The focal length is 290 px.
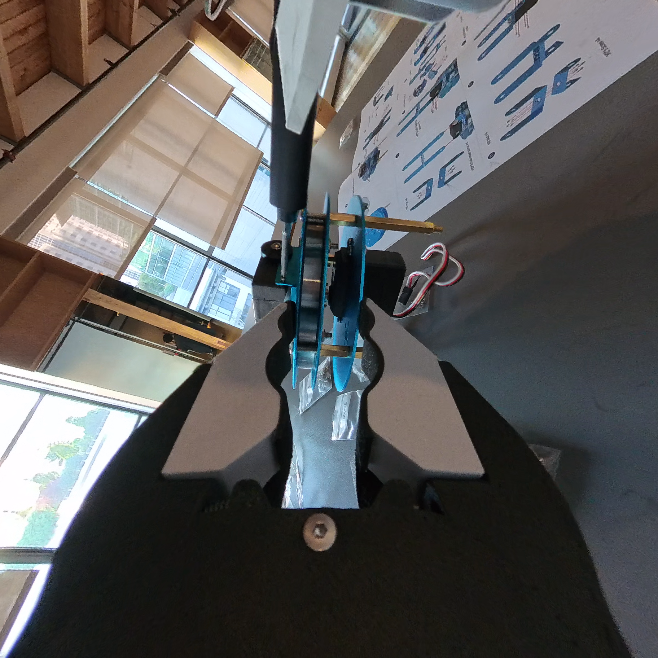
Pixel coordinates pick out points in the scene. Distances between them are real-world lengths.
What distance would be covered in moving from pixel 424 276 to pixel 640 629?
0.193m

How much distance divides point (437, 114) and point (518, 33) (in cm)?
7.5

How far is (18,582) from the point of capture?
2.158 metres

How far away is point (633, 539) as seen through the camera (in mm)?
97

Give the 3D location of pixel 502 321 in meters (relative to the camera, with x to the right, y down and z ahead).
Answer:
(0.098, -0.004, 0.165)

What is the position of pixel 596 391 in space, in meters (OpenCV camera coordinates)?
(0.110, 0.026, 0.120)

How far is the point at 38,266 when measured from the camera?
247.9cm

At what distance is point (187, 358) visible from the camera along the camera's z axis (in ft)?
11.109

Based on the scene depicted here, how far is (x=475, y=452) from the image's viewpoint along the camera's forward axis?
0.067 m

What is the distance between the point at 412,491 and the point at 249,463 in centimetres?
3.7

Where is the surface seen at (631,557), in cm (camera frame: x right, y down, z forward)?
(10.0, 7.5, 9.6)

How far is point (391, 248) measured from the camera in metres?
0.290

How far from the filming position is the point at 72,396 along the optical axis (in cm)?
270.0

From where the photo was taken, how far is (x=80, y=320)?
9.369ft

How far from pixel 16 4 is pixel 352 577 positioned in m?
4.747

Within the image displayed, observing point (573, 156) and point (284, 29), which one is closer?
point (284, 29)

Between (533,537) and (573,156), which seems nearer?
(533,537)

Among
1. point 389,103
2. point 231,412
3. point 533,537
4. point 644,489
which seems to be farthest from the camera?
point 389,103

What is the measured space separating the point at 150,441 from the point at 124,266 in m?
3.895

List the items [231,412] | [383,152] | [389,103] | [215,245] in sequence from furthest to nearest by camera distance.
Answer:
[215,245] > [389,103] > [383,152] > [231,412]

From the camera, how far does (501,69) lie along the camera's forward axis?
240mm

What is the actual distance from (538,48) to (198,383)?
1.063 feet
